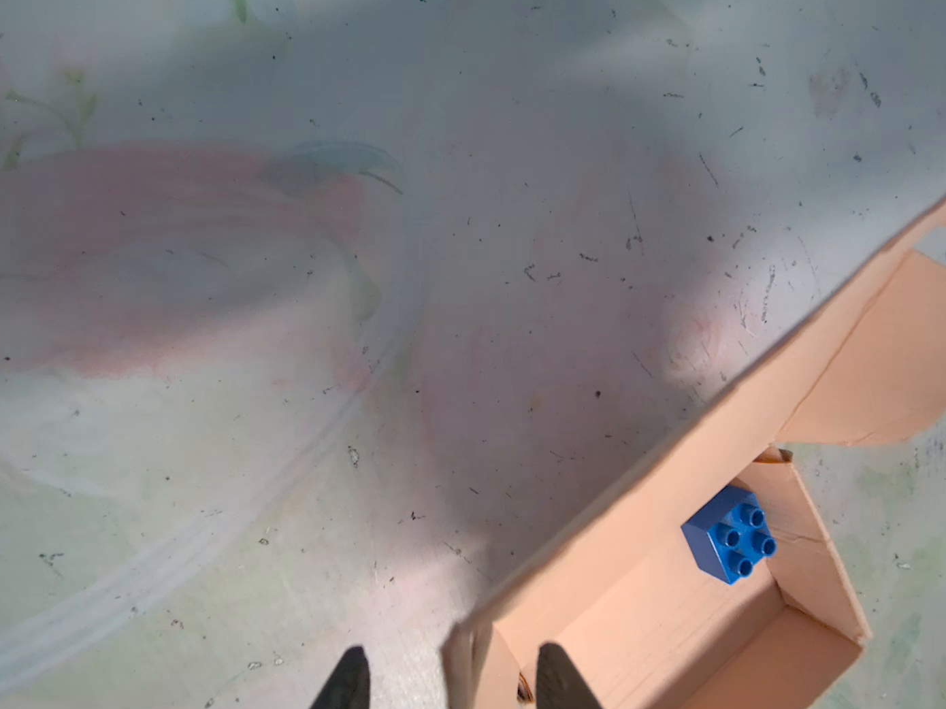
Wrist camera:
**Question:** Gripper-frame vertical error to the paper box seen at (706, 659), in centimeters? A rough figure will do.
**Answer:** For the arm to point straight at the paper box seen at (706, 659), its up/down shift in the gripper frame is 14 cm down.

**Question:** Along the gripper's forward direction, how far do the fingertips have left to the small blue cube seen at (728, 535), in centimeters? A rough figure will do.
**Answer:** 11 cm in the pointing direction.

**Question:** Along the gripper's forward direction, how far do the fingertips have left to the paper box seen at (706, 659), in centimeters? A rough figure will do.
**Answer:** 10 cm in the pointing direction.

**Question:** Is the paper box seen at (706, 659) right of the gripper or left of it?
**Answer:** Looks like right.

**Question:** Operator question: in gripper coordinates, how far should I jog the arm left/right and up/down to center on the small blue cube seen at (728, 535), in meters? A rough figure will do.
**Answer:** Move the gripper 0.14 m right and 0.07 m down.

